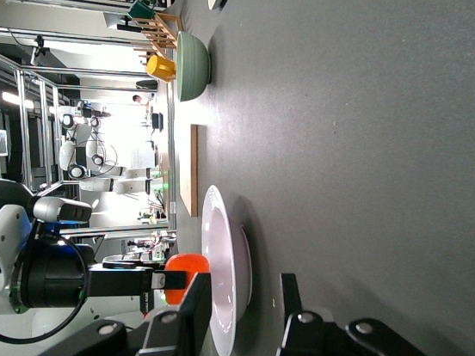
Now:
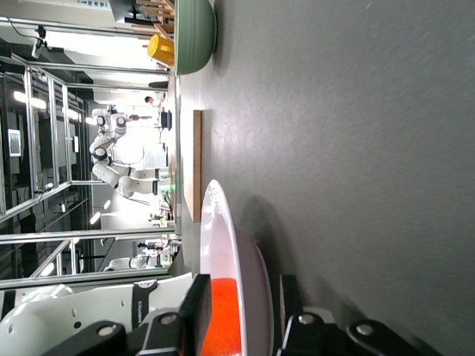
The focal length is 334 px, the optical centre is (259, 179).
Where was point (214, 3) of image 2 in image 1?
[209, 45]
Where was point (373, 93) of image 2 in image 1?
[291, 147]
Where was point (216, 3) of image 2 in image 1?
[210, 45]
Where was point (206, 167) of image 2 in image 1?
[202, 171]
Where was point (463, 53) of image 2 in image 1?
[314, 141]
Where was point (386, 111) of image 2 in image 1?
[295, 157]
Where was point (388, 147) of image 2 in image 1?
[296, 173]
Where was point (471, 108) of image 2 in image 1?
[315, 162]
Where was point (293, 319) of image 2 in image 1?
on the gripper
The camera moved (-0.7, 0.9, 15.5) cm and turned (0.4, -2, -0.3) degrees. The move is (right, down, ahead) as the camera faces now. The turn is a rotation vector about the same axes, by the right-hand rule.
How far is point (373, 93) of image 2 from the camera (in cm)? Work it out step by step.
Same point in image 1: (291, 147)
Lens distortion: small
With the camera's turn undone = (291, 147) rotated by (-0.4, 2, 0.3) degrees = (303, 149)
Disparity in x = 303 - 373 = -70 px
Pixels from centre = 303 - 259 = 44 px
Depth = (focal length * move right - pixels from centre * move ahead) / disparity = (334 * (-0.7) - 44 * 15.5) / (-70) = (-233.8 - 682) / (-70) = -915.8 / (-70) = 13.1 cm
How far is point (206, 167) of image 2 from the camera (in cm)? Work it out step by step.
Same point in image 1: (202, 171)
Lens distortion: small
With the camera's turn undone = (202, 171) rotated by (-0.4, 2, 0.3) degrees = (214, 173)
Disparity in x = 214 - 206 = 8 px, too small to triangulate
Depth ≈ 60.2 cm
